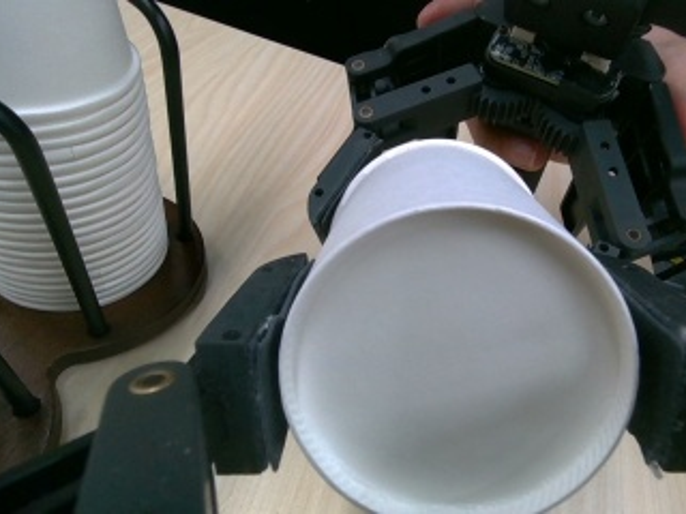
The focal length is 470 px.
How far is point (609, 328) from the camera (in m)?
0.070
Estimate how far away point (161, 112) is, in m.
0.329
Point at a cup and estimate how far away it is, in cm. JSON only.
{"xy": [459, 358], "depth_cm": 7.1}
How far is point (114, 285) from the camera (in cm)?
20.6
